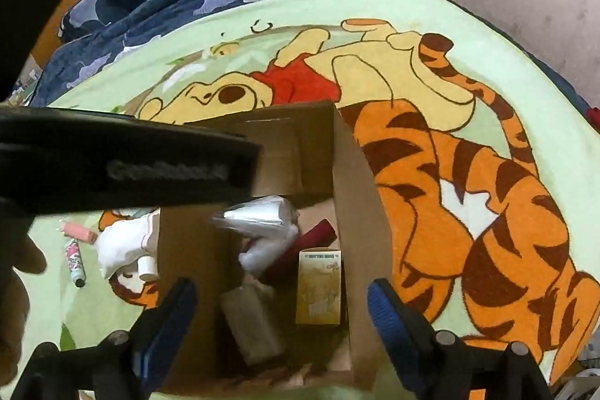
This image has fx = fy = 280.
Q1. Ranking the white cloth at x=127, y=245 and the pink tube at x=79, y=231 by distance from the camera, which comes out farther?
A1. the pink tube

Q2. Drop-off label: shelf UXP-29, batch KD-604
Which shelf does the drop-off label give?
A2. Shelf UXP-29

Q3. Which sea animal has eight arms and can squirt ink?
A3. An octopus

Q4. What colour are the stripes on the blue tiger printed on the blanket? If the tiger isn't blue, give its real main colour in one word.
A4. Orange

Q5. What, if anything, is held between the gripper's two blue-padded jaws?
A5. The gripper doesn't appear to be holding anything.

Q6. Who's closer to the camera, the yellow carton at x=319, y=286 or the thing at x=74, y=258?
A6. the yellow carton

Q7. Grasp planning: width of the yellow carton at x=319, y=286?
A7. about 4.5 centimeters

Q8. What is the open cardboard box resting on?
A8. A blanket with cartoon characters

